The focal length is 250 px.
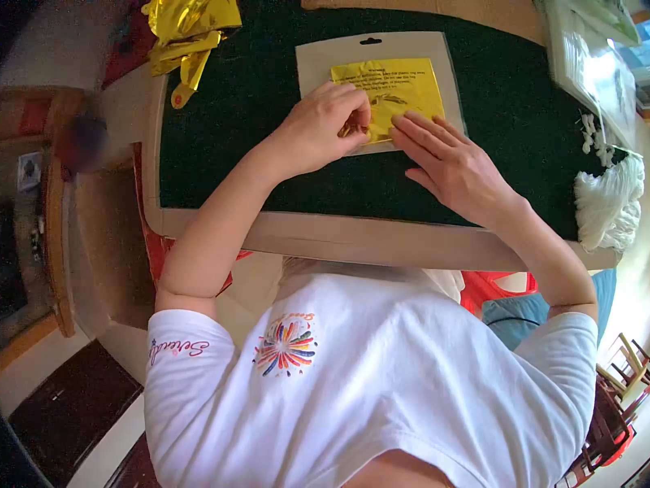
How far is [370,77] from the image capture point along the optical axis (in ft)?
0.792

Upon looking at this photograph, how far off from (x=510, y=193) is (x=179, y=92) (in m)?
0.456

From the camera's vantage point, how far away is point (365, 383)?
187mm

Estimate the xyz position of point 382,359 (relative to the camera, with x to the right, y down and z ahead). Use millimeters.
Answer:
(51, 106, 206)

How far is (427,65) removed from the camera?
0.224m

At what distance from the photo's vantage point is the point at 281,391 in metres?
0.173

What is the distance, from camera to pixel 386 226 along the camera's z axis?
11.60 inches

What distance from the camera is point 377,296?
10.65 inches

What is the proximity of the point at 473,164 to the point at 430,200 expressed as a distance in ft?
0.236

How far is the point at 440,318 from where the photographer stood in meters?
0.236

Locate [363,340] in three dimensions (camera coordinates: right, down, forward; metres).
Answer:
(0.035, 0.092, 0.221)

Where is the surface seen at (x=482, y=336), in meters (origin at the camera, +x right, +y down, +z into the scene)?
(0.166, 0.100, 0.214)

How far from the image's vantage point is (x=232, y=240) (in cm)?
25.3

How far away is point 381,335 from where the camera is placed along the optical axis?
224 mm
